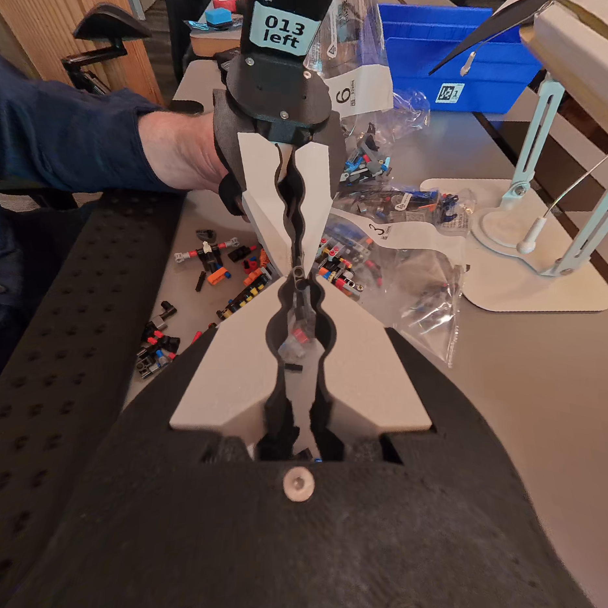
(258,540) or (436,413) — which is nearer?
(258,540)

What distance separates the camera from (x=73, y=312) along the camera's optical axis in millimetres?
235

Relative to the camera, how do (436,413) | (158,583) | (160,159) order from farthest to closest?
1. (160,159)
2. (436,413)
3. (158,583)

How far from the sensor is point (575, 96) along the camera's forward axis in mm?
210

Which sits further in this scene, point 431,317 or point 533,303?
point 533,303

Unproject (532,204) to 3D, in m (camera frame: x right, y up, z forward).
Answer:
(0.318, 0.139, 0.368)

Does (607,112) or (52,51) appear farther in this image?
(52,51)

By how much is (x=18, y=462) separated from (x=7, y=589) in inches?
2.61

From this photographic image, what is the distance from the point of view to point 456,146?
447 millimetres

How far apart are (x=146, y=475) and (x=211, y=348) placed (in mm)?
38

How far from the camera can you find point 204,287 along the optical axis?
0.281 m

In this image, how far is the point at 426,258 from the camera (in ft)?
0.859

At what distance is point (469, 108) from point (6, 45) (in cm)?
291.0

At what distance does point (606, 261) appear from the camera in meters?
0.323

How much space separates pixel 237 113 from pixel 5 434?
10.76 inches

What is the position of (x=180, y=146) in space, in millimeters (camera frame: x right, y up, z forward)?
(-119, 151, 250)

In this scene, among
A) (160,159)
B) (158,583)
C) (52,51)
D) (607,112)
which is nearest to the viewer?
(158,583)

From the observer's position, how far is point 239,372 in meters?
0.077

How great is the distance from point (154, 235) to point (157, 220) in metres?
0.025

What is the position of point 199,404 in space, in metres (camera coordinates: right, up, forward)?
(-0.027, -0.026, 0.068)

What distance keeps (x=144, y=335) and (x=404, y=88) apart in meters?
0.585

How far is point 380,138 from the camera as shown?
1.137ft

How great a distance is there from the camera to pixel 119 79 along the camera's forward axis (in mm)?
560
